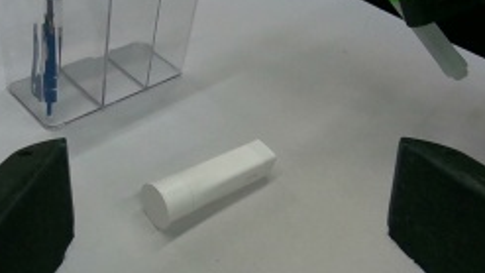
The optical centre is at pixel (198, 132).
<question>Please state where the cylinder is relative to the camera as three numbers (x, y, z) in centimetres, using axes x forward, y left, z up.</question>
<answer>24.3, -0.6, -2.8</answer>
